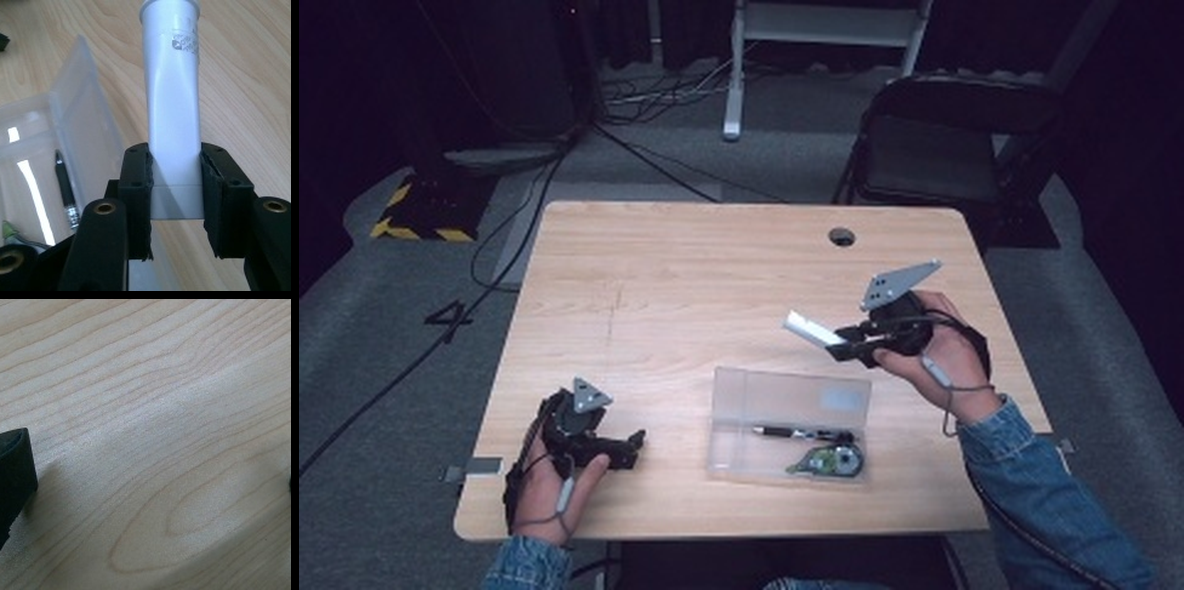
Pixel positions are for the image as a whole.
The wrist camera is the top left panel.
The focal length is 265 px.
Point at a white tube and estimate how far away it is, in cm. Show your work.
Location: (172, 103)
Edges: (148, 110), (197, 109)
Apparent size = sqrt((197 - 148)^2 + (110 - 109)^2) = 49 px
Physical size ≈ 1.9 cm
Depth = focal length * physical size / apparent size = 265 * 1.9 / 49 = 10.3 cm
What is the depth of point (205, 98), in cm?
27.1
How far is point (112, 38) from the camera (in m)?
0.304
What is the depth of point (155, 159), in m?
0.098
